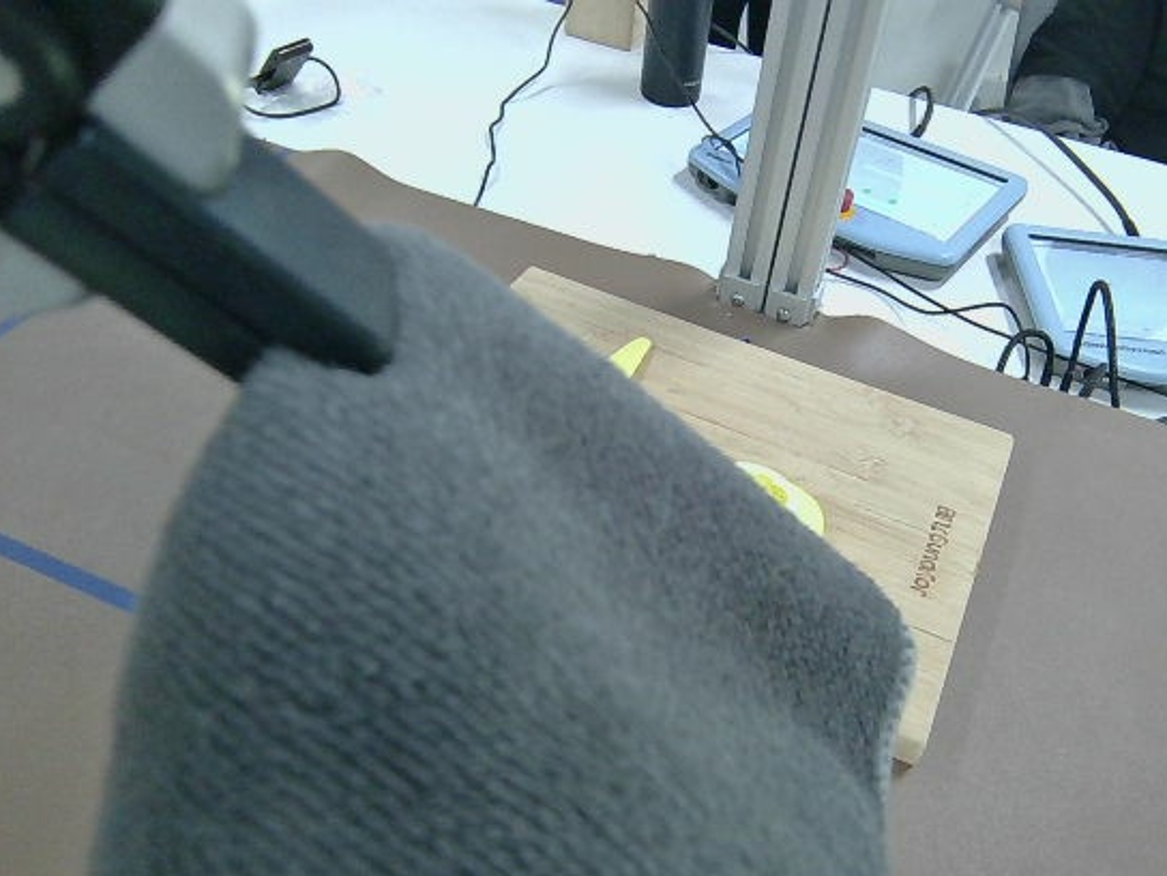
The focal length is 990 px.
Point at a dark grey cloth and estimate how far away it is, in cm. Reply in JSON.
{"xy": [505, 720], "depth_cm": 11.9}
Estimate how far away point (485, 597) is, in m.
0.123
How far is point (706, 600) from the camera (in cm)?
15.0
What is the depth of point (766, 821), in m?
0.135
